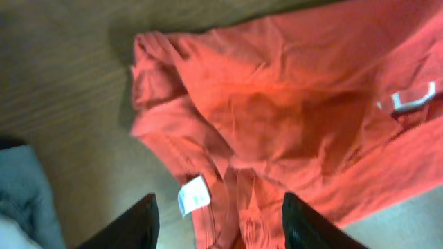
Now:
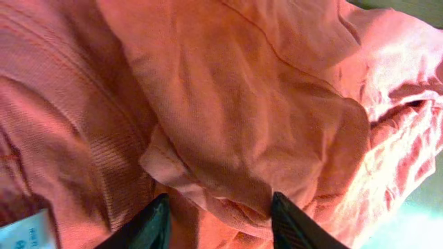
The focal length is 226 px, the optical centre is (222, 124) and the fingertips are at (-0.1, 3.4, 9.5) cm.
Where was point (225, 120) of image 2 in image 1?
[259, 143]
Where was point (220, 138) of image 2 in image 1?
[254, 154]
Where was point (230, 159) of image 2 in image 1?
[260, 162]
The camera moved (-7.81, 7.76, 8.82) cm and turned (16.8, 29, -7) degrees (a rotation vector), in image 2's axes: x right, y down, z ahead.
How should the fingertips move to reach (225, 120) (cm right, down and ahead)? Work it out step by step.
In image 1: (259, 143)
Lens distortion: small
Without the rotation = (259, 143) rotated by (-16.8, -29, 7) degrees = (131, 215)
Shift in y = 215 - 120 = 95 px
Pixels from centre = 215 - 124 = 91 px
Depth = (focal length · move down - pixels from centre · move ahead) / shift = (226 · 7.76 - 91 · 8.82) / 95 = (1753.76 - 802.62) / 95 = 951.14 / 95 = 10.0 cm
Right of the camera = (x - centre x) · depth / focal length = (225 - 222) · 10.0 / 226 = 0.1 cm
Down from the camera = (y - centre y) · depth / focal length = (120 - 124) · 10.0 / 226 = -0.2 cm
From the fingertips = (right, down, depth) - fingertips = (0.1, -0.2, 10.0) - (-0.1, 3.4, 9.5) = (0.2, -3.6, 0.5) cm
Between the fingers? no
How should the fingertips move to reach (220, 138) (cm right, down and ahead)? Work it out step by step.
In image 1: (254, 154)
Lens distortion: small
Without the rotation = (254, 154) rotated by (-16.8, -29, 7) degrees = (123, 229)
Shift in x = 123 - 220 = -97 px
Pixels from centre = 123 - 222 = -99 px
Depth = (focal length · move right - pixels from centre · move ahead) / shift = (226 · (-7.81) - (-99) · 8.82) / (-97) = (-1765.06 - (-873.18)) / (-97) = -891.88 / (-97) = 9.2 cm
Right of the camera = (x - centre x) · depth / focal length = (220 - 222) · 9.2 / 226 = -0.1 cm
Down from the camera = (y - centre y) · depth / focal length = (138 - 124) · 9.2 / 226 = 0.6 cm
From the fingertips = (right, down, depth) - fingertips = (-0.1, 0.6, 9.2) - (-0.1, 3.4, 9.5) = (0.0, -2.8, -0.3) cm
Between the fingers? no
